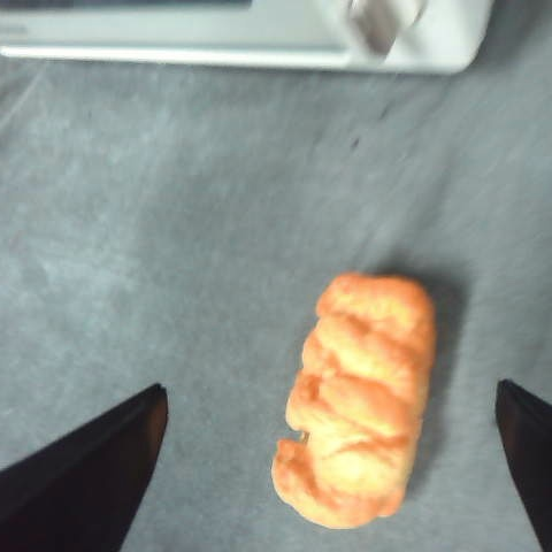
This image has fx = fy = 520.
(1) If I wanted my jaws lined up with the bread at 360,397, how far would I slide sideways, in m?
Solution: 0.011 m right
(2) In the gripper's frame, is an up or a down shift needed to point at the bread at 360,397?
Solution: Down
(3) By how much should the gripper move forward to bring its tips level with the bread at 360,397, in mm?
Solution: Approximately 70 mm
